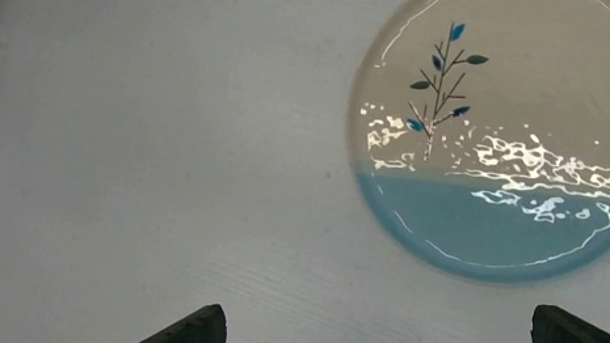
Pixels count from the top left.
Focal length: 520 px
Measured only along the gripper's pointing direction, how far away from the fingertips is the plate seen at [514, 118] in inches? Round it. 8 inches.
Is the plate left or right of the gripper, and by how much in inches? Round it. Right by 3 inches.
